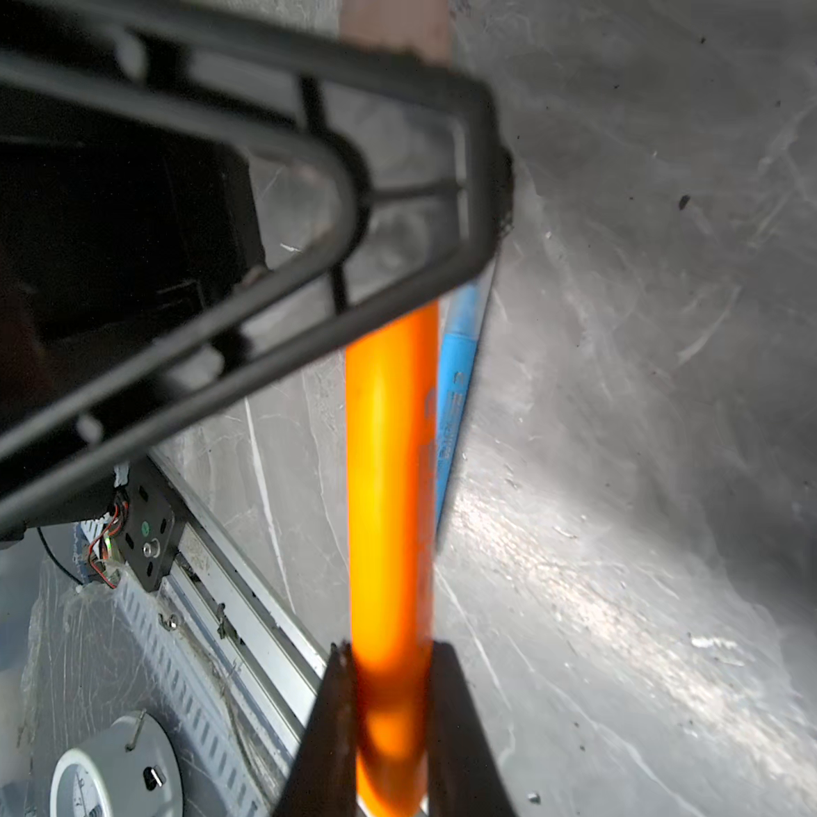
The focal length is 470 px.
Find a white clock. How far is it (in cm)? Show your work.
Location: (117, 780)
Edge pixels: (53, 772), (180, 772)
Apparent size = 180 - 53 = 127 px
Physical size ≈ 8.3 cm
Depth = focal length × physical size / apparent size = 470 × 8.3 / 127 = 30.7 cm
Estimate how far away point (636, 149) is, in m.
0.169
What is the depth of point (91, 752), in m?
0.300
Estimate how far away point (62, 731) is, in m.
0.431
